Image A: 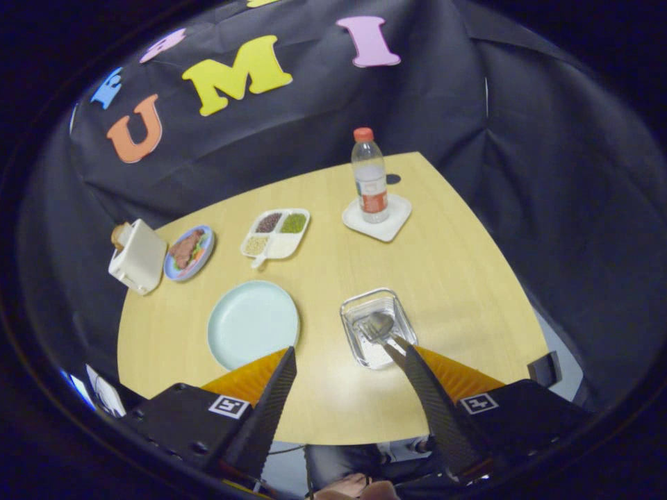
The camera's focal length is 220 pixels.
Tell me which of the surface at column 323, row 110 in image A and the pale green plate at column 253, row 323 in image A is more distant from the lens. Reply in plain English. Of the surface at column 323, row 110 in image A and the pale green plate at column 253, row 323 in image A, the camera is farther from the surface at column 323, row 110 in image A.
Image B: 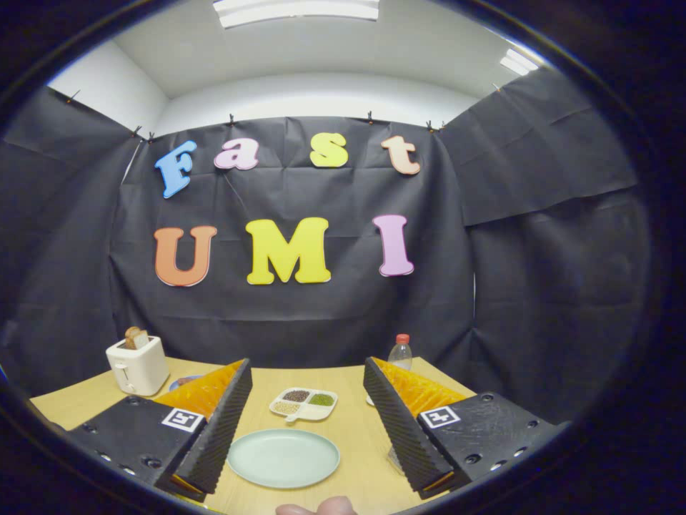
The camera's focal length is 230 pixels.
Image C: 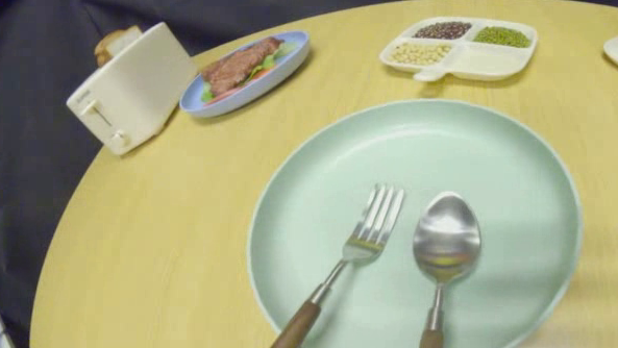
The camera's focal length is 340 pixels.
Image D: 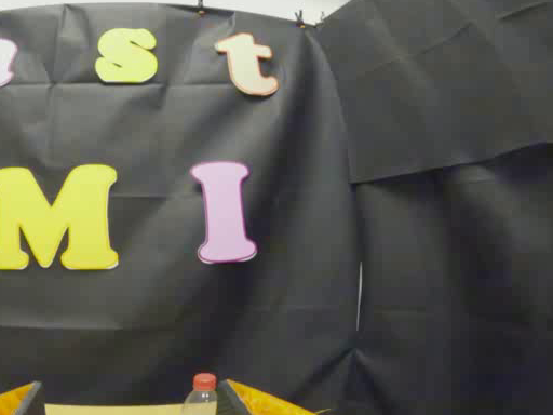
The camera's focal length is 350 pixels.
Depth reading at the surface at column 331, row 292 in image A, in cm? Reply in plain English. Along the camera's viewing axis, the surface at column 331, row 292 in image A is 39.7 cm out.
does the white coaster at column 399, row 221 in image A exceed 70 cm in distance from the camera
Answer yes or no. no
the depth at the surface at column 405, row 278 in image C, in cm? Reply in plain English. The estimated depth of the surface at column 405, row 278 in image C from the camera is 17.6 cm.
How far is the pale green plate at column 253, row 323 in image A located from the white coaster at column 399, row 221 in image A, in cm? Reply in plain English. As the crow flies, the pale green plate at column 253, row 323 in image A to the white coaster at column 399, row 221 in image A is 38.2 cm.
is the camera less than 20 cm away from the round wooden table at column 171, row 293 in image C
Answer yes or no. no
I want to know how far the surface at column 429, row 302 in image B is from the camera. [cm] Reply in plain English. The depth of the surface at column 429, row 302 in image B is 98.4 cm.
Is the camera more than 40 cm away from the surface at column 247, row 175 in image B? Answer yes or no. yes
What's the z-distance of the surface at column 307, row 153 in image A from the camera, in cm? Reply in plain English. The z-distance from the camera to the surface at column 307, row 153 in image A is 75.1 cm.
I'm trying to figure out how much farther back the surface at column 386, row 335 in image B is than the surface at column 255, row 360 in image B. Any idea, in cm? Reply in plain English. Depth-wise, the surface at column 386, row 335 in image B exceeds the surface at column 255, row 360 in image B by 12.8 cm.
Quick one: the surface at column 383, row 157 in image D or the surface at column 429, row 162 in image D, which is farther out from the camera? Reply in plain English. In terms of distance to the camera, between the surface at column 429, row 162 in image D and the surface at column 383, row 157 in image D the larger belongs to the surface at column 383, row 157 in image D.
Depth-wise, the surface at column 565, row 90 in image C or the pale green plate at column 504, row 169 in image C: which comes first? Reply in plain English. Of the surface at column 565, row 90 in image C and the pale green plate at column 504, row 169 in image C, the camera is closer to the pale green plate at column 504, row 169 in image C.
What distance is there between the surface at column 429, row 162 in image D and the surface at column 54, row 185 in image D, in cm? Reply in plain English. The distance of the surface at column 429, row 162 in image D from the surface at column 54, row 185 in image D is about 96.7 cm.
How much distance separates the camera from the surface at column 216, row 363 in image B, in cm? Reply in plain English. The depth of the surface at column 216, row 363 in image B is 77.6 cm.
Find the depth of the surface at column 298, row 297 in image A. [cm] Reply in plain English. The depth of the surface at column 298, row 297 in image A is 40.6 cm.
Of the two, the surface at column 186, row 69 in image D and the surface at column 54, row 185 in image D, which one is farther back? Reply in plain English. Depth comparison of the surface at column 186, row 69 in image D and the surface at column 54, row 185 in image D: the farther is the surface at column 186, row 69 in image D.
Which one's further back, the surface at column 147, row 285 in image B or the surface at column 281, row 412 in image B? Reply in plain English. Between the surface at column 147, row 285 in image B and the surface at column 281, row 412 in image B, the one lying at greater depth is the surface at column 147, row 285 in image B.
